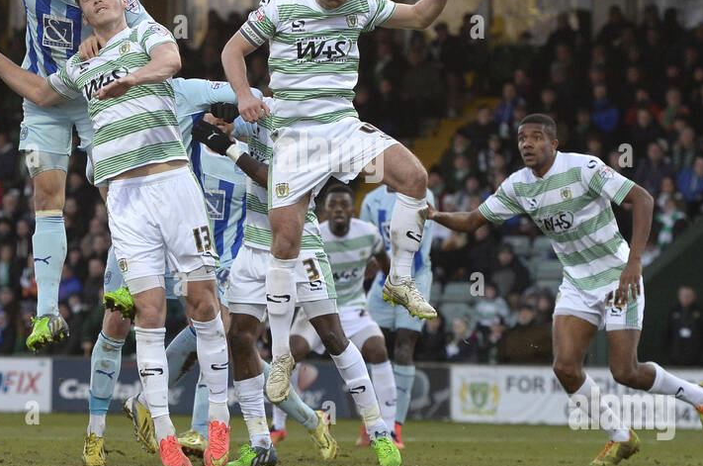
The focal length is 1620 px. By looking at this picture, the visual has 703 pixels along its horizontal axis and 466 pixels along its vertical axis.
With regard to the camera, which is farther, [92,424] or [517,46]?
[517,46]

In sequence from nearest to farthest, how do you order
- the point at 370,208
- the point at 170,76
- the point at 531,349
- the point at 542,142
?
the point at 170,76 → the point at 542,142 → the point at 370,208 → the point at 531,349

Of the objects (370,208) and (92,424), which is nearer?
(92,424)

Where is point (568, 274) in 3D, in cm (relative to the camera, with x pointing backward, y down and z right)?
(-1200, 31, 160)

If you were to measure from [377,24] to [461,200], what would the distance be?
11.6 m

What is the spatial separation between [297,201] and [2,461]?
293 centimetres

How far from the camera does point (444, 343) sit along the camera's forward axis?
20.6 m

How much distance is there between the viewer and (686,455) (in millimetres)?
13409

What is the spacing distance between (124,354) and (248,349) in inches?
403

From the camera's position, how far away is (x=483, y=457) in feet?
42.0

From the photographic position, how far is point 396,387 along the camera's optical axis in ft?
49.7

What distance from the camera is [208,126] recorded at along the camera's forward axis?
11.2m

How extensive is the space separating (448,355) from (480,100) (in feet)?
23.1

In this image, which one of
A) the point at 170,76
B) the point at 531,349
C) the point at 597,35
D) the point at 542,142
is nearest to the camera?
the point at 170,76

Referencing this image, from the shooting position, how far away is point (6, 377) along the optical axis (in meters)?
20.4

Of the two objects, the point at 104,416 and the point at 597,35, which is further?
the point at 597,35

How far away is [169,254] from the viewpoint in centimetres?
968

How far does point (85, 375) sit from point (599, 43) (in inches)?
372

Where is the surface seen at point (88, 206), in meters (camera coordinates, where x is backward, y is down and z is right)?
(-23.50, -0.39, -3.81)

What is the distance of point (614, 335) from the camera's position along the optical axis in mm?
11760

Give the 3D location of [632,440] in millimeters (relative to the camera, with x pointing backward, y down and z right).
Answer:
(-11847, 1506, 2037)

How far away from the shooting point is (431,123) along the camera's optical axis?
84.8ft

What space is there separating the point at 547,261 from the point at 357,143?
12424 millimetres
